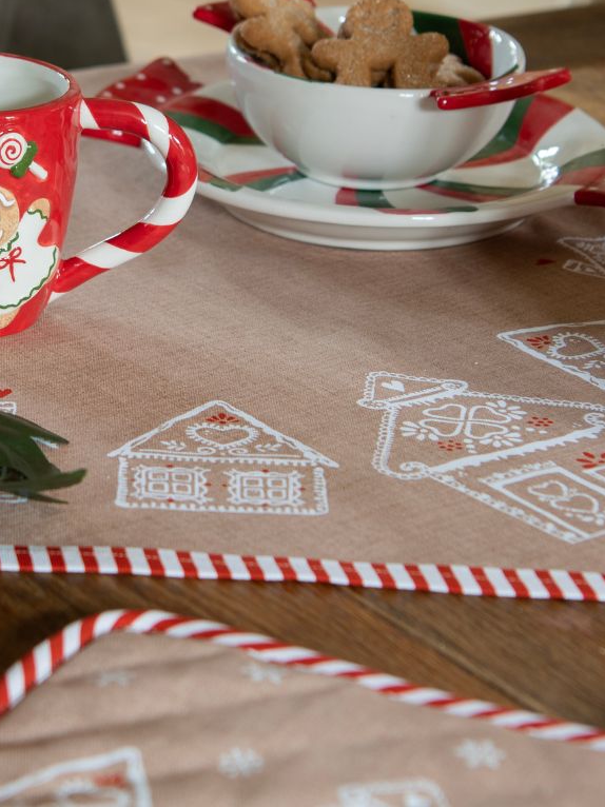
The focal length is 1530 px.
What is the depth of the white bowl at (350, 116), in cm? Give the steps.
Opposite edges: (237, 103), (526, 64)
Real size ≈ 14.4 cm
Apparent size = √((526 - 237)² + (103 - 64)²) = 292 px
Distance from the camera = focal length × real size / apparent size = 1530 × 14.4 / 292 = 75.5 cm
